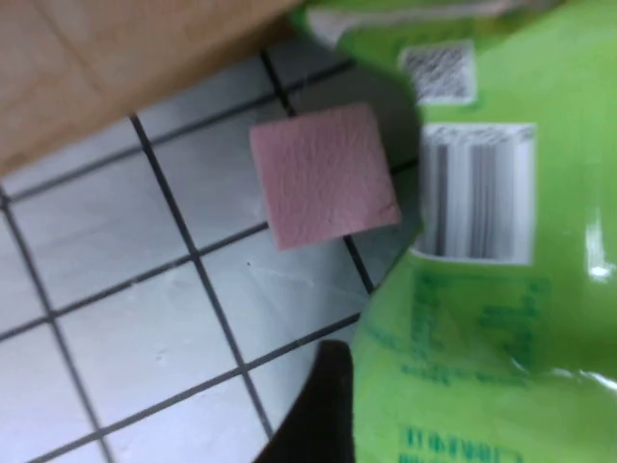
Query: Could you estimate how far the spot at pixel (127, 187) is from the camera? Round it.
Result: about 19 cm
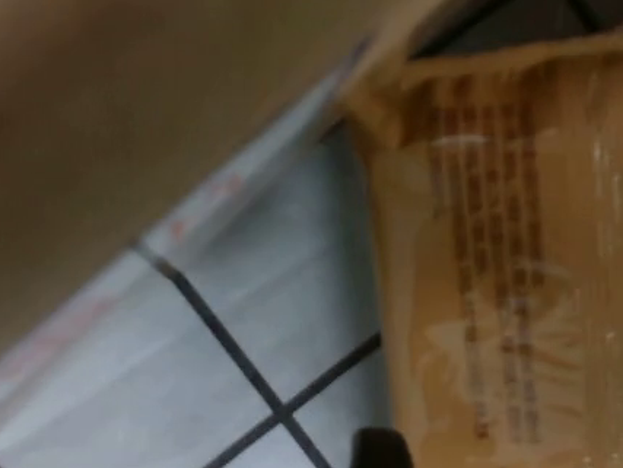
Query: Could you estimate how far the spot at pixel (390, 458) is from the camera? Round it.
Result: about 10 cm
